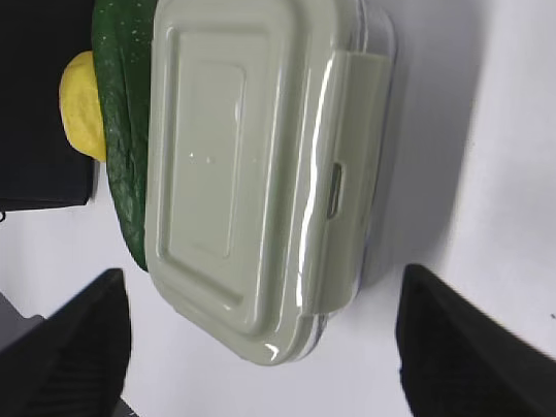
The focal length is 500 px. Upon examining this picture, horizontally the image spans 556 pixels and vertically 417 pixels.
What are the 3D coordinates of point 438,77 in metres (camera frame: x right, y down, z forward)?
(0.060, -0.049, 0.191)

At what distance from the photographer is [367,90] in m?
0.159

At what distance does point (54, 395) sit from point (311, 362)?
0.604 ft

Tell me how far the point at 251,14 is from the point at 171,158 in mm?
71

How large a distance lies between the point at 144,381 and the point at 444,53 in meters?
0.302

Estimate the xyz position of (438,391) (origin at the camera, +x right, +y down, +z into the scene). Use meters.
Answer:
(0.030, 0.034, 0.098)

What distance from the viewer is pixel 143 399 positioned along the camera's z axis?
0.374 meters

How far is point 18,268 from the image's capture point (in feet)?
1.800

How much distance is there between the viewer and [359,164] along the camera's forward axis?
0.167 meters

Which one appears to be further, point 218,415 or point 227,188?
point 218,415

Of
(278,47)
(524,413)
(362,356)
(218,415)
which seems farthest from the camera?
(218,415)

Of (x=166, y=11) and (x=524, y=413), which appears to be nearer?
(x=524, y=413)

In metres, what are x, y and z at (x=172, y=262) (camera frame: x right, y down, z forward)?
(-0.045, 0.023, 0.217)

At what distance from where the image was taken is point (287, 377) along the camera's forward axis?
0.263 meters

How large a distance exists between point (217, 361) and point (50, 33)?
238mm

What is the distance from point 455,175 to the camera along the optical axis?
19.0 centimetres

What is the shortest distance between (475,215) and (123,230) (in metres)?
0.194

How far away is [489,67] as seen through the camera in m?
0.178

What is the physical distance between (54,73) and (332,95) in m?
0.257

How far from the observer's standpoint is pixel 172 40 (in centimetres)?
19.9

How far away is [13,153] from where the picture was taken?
13.48 inches

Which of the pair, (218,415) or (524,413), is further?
(218,415)

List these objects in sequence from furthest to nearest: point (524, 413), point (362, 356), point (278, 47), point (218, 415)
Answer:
point (218, 415), point (362, 356), point (278, 47), point (524, 413)
